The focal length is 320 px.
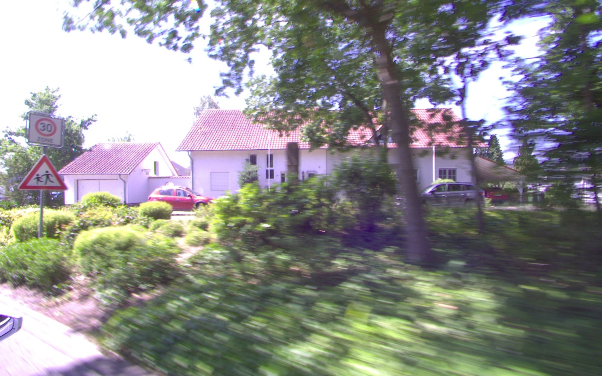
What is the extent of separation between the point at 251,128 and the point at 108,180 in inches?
434

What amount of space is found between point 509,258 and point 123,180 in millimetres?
22336

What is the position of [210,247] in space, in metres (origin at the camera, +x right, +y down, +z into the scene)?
(-1.78, 1.13, 6.23)

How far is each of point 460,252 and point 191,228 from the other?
6.84 metres

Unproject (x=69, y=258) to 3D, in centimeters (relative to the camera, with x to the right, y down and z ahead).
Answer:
(-478, 141, 648)

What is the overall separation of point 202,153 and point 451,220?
18962 mm

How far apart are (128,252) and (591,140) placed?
673 cm

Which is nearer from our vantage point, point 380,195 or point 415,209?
point 415,209

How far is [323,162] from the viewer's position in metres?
23.7

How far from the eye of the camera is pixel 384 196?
25.1 feet

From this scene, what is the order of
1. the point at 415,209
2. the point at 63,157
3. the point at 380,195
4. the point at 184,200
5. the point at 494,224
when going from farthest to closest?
the point at 63,157, the point at 184,200, the point at 494,224, the point at 380,195, the point at 415,209

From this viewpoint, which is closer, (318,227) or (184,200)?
(318,227)

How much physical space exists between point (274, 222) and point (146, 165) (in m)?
21.1

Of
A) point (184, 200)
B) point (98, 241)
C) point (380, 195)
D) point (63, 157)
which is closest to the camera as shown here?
point (98, 241)

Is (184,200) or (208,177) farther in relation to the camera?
(208,177)

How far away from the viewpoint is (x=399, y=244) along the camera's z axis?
257 inches

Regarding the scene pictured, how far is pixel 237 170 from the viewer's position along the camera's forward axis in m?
23.8

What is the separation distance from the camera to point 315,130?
13.1 meters

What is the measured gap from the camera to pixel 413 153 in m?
4.74

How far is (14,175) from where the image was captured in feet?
72.1

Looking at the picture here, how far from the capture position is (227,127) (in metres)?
26.4

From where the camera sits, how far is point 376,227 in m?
8.73

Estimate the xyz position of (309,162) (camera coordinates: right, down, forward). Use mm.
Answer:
(678, -1869, 23749)
